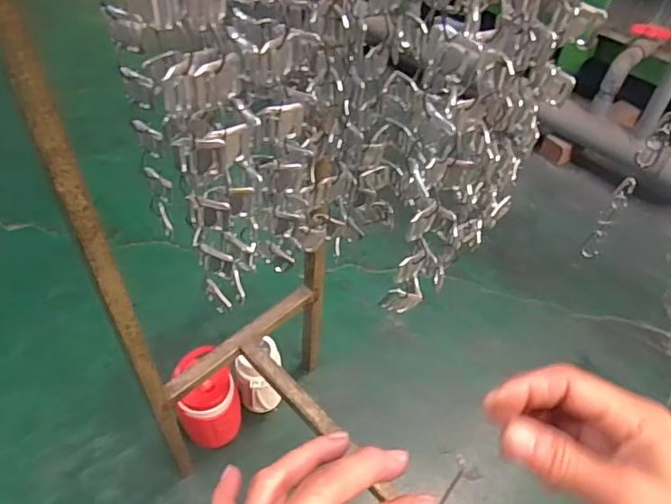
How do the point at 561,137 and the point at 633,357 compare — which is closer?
the point at 633,357

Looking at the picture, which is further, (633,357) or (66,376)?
(633,357)

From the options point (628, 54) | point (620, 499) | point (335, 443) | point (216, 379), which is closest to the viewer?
point (620, 499)

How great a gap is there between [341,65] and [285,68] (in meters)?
0.077

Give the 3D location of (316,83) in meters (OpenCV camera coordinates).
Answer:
(-0.015, -0.126, 0.417)

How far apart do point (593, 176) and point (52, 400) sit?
1.778 meters

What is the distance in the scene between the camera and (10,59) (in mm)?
453

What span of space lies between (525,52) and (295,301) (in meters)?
0.795

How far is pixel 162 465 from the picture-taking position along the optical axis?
3.824 feet

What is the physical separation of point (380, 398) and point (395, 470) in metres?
1.201

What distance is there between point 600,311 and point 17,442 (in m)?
1.519

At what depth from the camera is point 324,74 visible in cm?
41.9

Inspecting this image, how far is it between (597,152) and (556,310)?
63.6 centimetres

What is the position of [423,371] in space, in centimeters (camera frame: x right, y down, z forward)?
(22.5, 30.6, 142.4)

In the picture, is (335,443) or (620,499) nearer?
(620,499)

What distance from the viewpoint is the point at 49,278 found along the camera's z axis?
56.40 inches

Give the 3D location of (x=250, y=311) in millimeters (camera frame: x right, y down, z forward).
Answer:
(-210, 146, 1371)

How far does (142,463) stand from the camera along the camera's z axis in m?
1.181

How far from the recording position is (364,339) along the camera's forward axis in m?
1.444

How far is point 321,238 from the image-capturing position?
0.554m

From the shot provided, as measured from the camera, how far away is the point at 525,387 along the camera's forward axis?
0.880ft

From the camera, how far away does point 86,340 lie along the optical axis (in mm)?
1327

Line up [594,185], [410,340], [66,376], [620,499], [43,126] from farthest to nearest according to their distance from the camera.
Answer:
[594,185], [410,340], [66,376], [43,126], [620,499]
